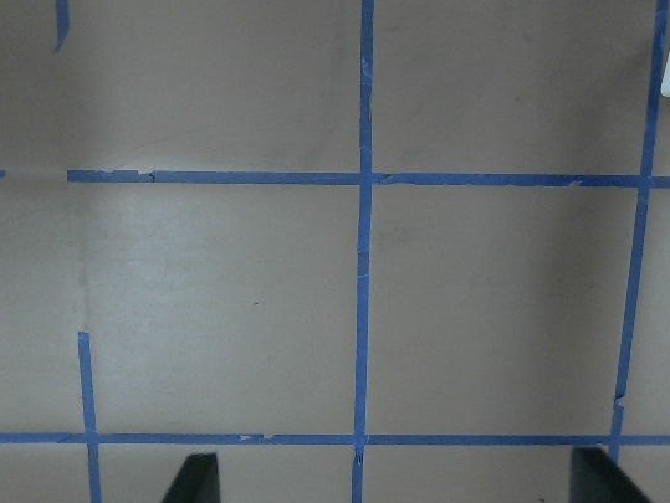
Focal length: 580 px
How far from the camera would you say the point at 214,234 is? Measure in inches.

Approximately 19.7 in.

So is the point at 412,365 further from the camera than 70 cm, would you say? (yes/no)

no

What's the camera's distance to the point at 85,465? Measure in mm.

It's about 539 mm away.

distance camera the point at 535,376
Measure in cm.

51.9 cm or so.

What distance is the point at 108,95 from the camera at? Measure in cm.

It's 48.0 cm away.

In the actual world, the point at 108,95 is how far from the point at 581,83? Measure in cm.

Estimated: 38.9 cm.

